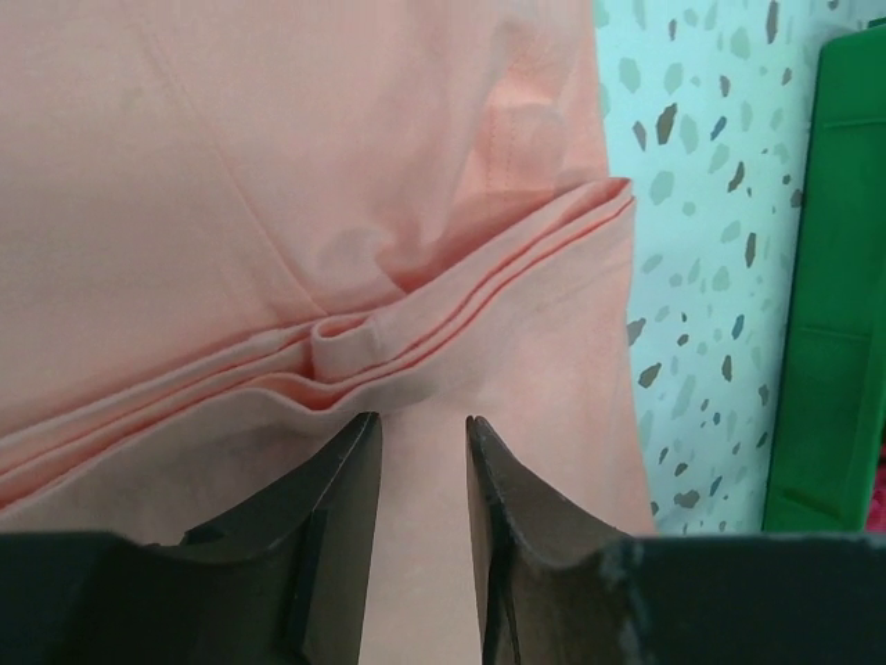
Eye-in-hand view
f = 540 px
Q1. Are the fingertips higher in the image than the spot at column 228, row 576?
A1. Yes.

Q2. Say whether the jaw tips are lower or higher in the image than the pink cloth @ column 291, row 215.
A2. Lower.

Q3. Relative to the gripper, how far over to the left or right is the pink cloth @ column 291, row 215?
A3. 3.2 centimeters left.

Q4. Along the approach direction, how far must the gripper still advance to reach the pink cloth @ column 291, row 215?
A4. 3.1 centimeters.

